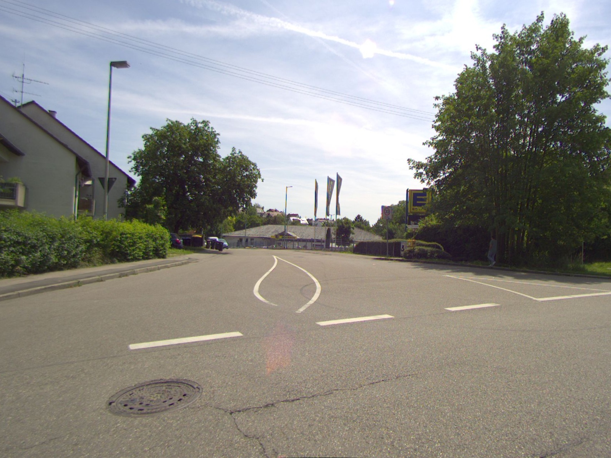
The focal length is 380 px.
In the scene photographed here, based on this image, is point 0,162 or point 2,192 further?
point 0,162

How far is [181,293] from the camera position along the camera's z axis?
8.96 meters

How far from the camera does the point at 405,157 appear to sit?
1006 inches

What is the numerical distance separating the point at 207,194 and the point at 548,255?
89.4 ft

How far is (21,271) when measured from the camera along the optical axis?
11.7m

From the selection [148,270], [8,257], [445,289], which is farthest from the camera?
[148,270]

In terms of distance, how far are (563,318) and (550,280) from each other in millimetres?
7387

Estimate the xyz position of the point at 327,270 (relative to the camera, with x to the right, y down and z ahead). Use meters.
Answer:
(0.91, 1.58, 15.05)

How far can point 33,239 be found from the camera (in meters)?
12.0

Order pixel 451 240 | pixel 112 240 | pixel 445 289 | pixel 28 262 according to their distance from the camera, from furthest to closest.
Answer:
pixel 451 240, pixel 112 240, pixel 28 262, pixel 445 289

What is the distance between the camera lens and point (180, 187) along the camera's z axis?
3921 centimetres

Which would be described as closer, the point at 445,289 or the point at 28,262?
the point at 445,289

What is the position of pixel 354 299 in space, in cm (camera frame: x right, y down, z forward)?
(113, 154, 850)

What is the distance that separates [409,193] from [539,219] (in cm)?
1608

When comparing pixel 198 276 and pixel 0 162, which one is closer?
pixel 198 276

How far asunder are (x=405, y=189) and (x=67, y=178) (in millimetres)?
29076

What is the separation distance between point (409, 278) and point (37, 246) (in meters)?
11.9

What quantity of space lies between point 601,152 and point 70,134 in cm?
3891

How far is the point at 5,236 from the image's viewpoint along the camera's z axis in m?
11.0

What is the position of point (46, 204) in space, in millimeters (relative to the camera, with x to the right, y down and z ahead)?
(-17076, -1531, 25730)

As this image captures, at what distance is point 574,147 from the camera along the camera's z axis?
75.3 ft

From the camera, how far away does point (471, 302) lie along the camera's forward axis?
833cm

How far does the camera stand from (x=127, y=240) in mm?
17166
